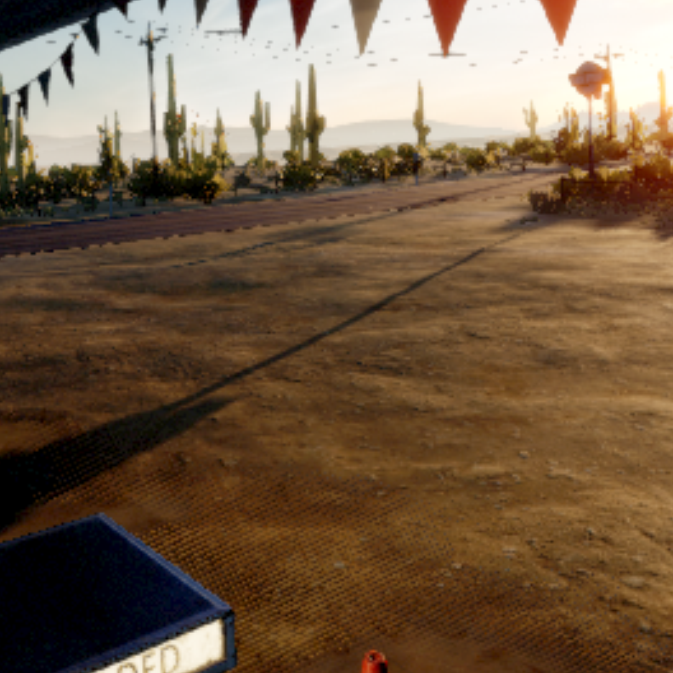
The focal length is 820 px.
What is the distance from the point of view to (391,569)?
5952 millimetres

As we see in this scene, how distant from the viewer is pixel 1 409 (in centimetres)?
917

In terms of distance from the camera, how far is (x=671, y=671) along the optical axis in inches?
197

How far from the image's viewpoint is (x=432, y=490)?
7190mm

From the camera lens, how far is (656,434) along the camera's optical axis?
8.40 meters

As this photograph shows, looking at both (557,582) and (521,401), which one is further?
(521,401)

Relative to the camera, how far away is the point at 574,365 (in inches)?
417

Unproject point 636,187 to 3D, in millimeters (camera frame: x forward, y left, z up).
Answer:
(26893, -9182, 4935)

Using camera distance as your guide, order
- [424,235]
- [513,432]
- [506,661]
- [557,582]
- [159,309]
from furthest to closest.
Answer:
[424,235] → [159,309] → [513,432] → [557,582] → [506,661]

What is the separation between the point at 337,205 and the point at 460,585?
26111 mm

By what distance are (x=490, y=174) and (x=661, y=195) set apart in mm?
22203

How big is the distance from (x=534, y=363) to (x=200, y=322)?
5142 mm

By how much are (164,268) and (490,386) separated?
9.21 m

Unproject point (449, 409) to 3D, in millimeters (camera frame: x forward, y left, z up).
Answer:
(9096, -1097, -647)

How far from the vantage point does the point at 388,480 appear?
737 centimetres

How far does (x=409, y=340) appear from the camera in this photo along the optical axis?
11730 millimetres

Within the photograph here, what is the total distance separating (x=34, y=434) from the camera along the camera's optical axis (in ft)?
27.4

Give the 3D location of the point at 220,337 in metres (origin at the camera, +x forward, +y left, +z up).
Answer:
(12.10, 1.75, 0.05)

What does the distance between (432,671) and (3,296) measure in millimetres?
11721

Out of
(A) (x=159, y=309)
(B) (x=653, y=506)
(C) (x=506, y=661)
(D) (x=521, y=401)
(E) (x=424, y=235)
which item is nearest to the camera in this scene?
(C) (x=506, y=661)

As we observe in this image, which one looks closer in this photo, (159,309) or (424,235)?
(159,309)

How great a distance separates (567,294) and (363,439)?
7171mm
